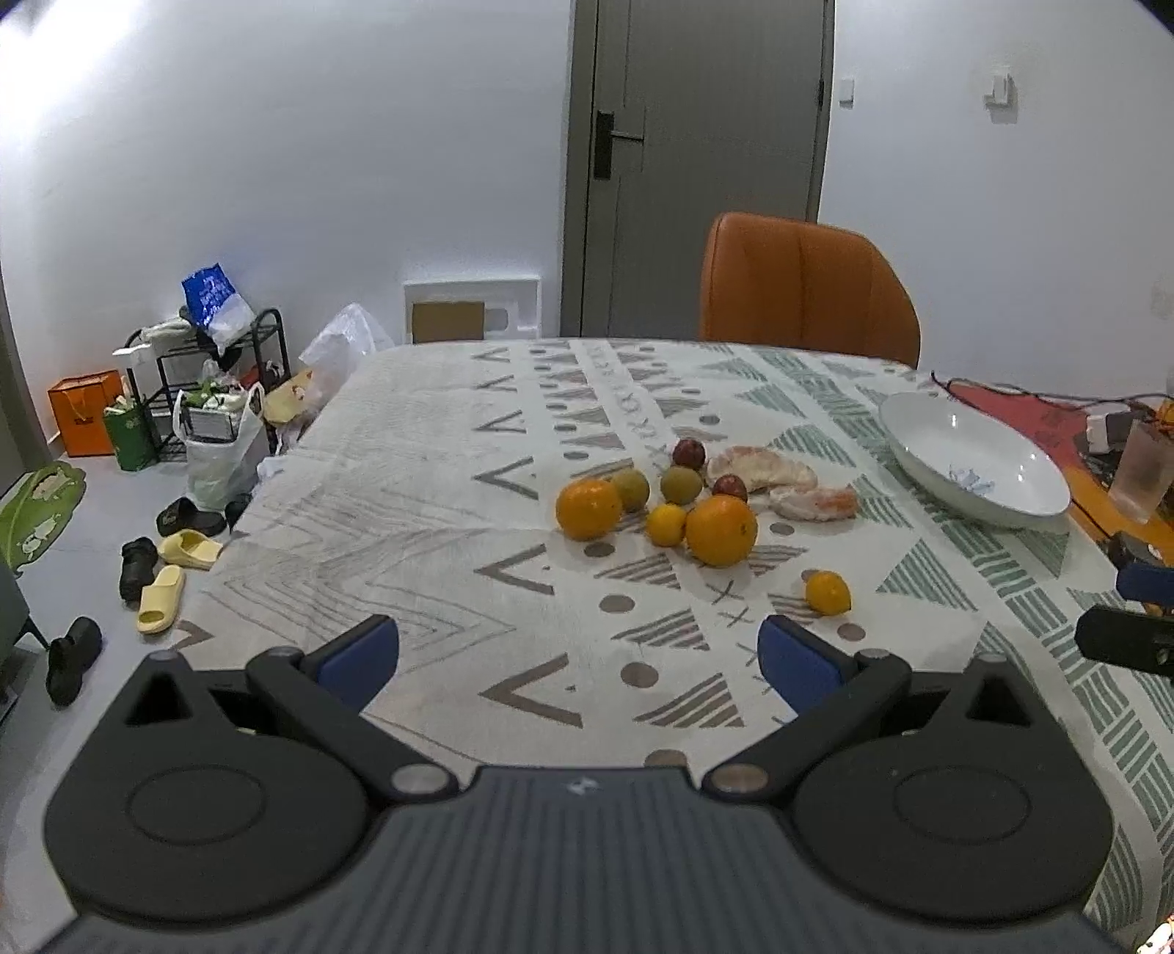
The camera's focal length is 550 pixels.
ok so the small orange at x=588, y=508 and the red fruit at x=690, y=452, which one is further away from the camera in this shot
the red fruit

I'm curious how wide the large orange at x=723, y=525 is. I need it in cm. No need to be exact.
approx. 4 cm

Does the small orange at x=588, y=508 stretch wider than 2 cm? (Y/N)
Y

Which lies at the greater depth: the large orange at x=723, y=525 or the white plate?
the white plate

